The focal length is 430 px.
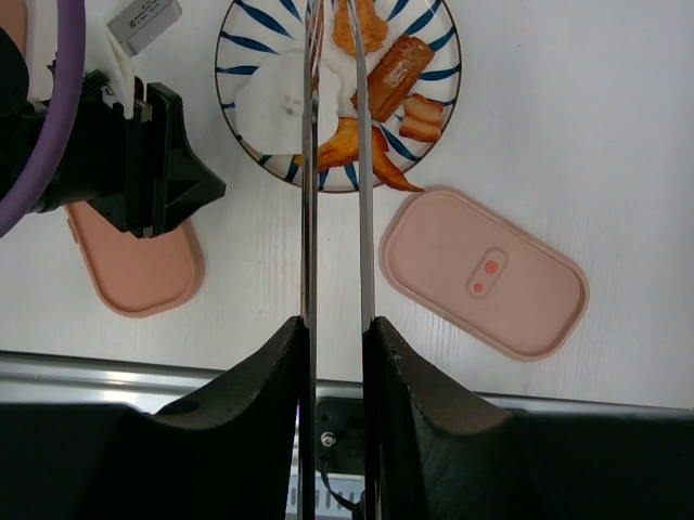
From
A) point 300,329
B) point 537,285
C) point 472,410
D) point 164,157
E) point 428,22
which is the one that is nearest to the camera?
point 472,410

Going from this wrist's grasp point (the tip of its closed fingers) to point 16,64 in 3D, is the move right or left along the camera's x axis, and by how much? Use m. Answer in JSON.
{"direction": "left", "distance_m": 0.119}

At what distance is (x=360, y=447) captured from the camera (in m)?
0.394

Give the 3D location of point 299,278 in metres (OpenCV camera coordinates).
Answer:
(-0.042, 0.014, 0.384)

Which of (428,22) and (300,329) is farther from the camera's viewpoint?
(428,22)

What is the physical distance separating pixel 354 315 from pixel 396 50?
226mm

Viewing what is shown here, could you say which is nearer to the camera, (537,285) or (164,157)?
(164,157)

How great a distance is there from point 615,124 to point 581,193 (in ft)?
0.212

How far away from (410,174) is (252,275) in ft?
0.549

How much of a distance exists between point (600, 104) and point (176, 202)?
1.172 feet

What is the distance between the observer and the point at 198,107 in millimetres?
370

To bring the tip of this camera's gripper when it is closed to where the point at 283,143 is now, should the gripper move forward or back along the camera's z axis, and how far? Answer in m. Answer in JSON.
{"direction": "forward", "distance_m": 0.196}

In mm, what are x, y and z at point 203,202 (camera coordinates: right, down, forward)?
(-113, -48, 333)

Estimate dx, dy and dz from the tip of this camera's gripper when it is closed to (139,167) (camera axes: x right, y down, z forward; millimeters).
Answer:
(-120, -78, 104)

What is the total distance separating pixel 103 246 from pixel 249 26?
0.232 meters

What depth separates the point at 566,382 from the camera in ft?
1.275

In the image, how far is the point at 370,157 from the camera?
1.131 ft

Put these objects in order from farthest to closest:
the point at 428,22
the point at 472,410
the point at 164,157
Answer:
the point at 428,22, the point at 164,157, the point at 472,410

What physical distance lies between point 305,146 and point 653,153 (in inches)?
11.83

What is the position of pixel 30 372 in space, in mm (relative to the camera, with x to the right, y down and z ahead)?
(-301, 103, 400)

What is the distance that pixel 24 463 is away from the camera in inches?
1.21

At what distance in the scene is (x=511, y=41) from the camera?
357mm

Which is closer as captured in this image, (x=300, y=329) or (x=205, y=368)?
(x=300, y=329)

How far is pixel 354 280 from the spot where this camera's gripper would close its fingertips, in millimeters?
235

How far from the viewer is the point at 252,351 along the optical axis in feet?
1.291

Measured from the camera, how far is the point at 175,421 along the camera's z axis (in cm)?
5.7

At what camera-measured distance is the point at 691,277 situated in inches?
14.78
